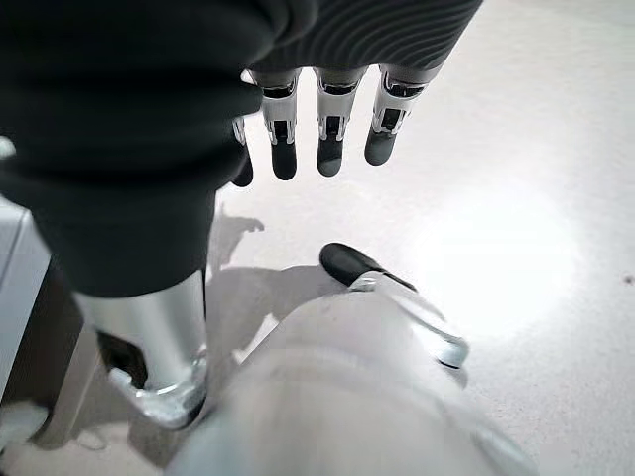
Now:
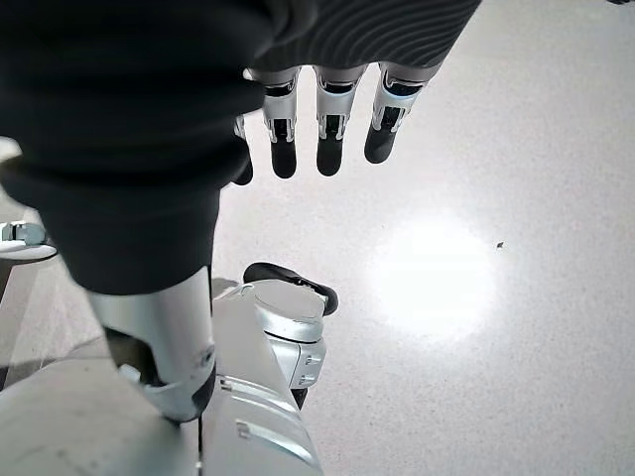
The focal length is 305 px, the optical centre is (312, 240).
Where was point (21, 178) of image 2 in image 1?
on the gripper
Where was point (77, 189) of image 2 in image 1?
on the gripper
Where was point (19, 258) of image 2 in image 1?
hidden
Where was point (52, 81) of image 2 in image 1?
on the gripper
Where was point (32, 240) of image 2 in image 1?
hidden
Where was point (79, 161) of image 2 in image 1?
on the gripper
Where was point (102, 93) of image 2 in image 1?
on the gripper
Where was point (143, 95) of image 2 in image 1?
on the gripper
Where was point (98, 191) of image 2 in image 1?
on the gripper
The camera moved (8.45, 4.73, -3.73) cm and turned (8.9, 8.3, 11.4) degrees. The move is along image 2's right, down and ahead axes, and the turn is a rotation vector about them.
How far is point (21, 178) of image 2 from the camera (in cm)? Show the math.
In image 1: it moves with the camera, so can't triangulate
Depth by eye ≈ 4.5 cm
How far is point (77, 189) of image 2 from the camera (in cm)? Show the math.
In image 1: it moves with the camera, so can't triangulate
Depth by eye ≈ 4.5 cm
